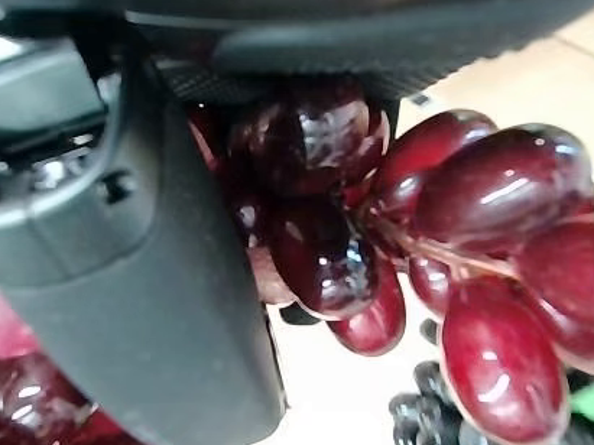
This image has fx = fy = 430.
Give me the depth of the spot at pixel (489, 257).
Roughly 0.088 m.

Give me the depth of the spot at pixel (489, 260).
Roughly 0.089 m.

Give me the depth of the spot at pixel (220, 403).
Roughly 0.070 m.

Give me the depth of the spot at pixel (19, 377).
Roughly 0.077 m.

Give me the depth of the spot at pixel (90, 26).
Roughly 0.050 m.

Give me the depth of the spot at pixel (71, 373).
Roughly 0.059 m.

